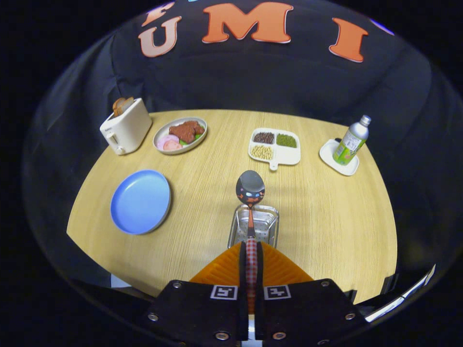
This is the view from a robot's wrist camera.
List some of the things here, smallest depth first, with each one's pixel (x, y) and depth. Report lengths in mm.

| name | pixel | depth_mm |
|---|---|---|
| green white bottle | [357, 134] | 313 |
| blue plate | [139, 205] | 333 |
| white toaster | [124, 133] | 372 |
| white divided plate | [282, 155] | 434 |
| white divided plate | [326, 152] | 453 |
| brown meat | [186, 133] | 472 |

